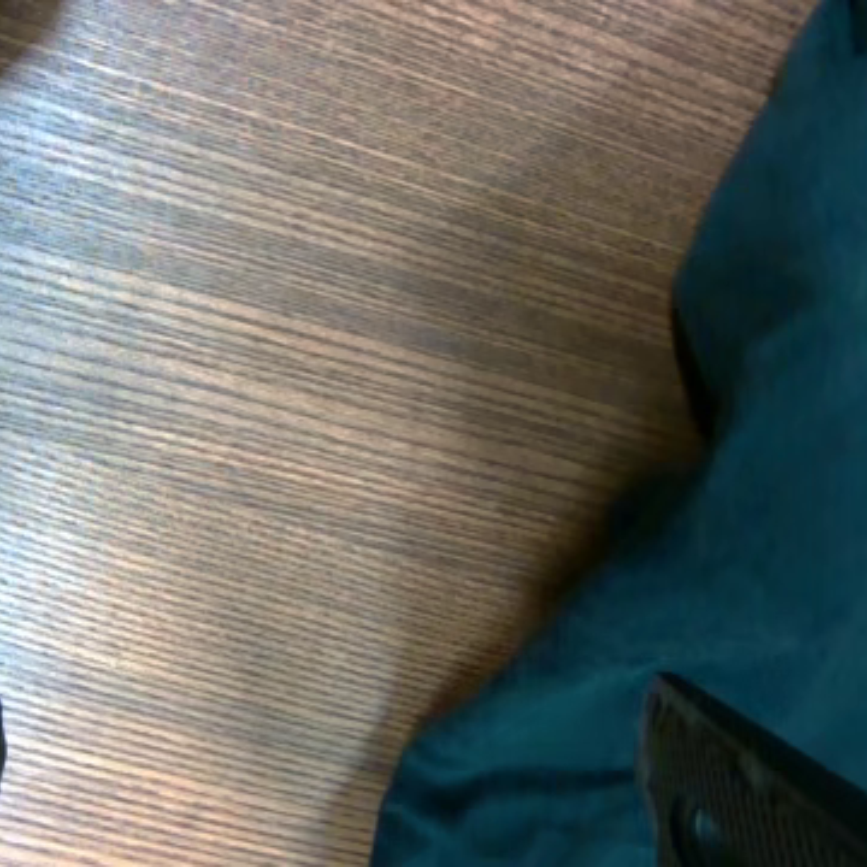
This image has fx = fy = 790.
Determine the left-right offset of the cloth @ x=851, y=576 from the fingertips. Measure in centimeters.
right: 11.5
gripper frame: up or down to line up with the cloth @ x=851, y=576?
down
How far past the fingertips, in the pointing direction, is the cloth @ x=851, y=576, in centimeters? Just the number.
6.7
